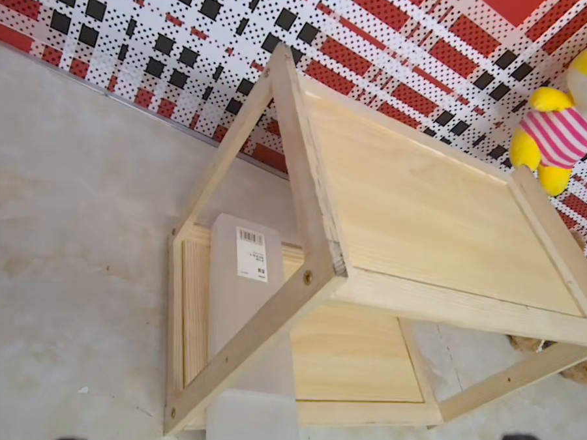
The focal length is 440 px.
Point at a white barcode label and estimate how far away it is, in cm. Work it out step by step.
Pixel: (253, 262)
Edges: (252, 231), (252, 278)
Span in the image = 278 - 231 = 47 px
Physical span: about 4.8 cm
Distance = focal length * physical span / span in the image = 440 * 4.8 / 47 = 44.9 cm
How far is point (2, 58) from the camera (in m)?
0.470
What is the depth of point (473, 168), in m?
0.424
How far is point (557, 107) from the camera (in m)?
0.511
